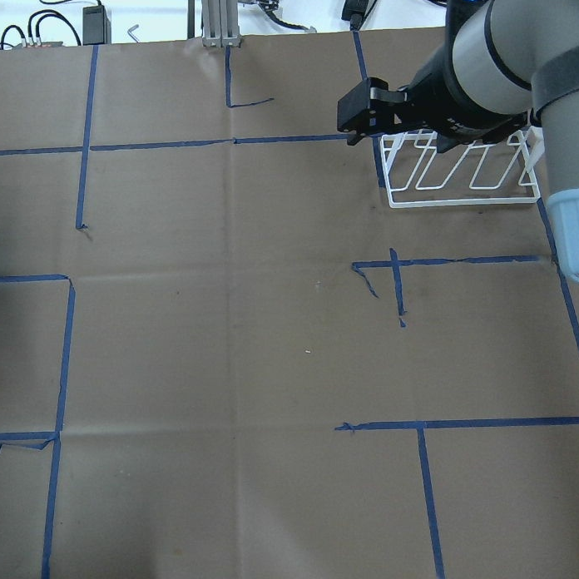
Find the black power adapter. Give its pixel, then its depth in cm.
(97, 29), 119.5 cm
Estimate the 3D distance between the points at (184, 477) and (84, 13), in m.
0.964
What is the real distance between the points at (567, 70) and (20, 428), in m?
0.748
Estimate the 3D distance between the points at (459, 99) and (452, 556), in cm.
56.8
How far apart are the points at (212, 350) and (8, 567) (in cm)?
37.9
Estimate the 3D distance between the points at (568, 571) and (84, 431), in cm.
62.8
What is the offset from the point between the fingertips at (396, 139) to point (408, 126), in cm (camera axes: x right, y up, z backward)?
-1.6, -0.9, 8.6
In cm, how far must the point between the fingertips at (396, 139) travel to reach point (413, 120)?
8.9
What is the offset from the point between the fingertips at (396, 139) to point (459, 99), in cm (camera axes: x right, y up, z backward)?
-0.5, -1.1, 16.2
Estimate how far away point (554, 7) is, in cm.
29.6
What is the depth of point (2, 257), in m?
0.915
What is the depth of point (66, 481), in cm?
77.0
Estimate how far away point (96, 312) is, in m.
0.869
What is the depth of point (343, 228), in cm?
90.3
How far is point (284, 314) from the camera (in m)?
0.852
